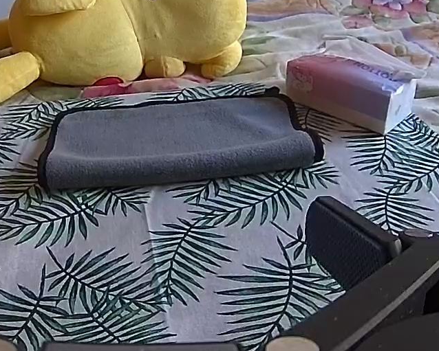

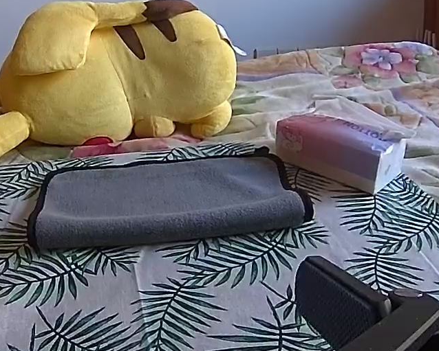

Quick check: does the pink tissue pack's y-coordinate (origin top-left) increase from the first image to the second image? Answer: yes
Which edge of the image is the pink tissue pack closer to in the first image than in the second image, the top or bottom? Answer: top
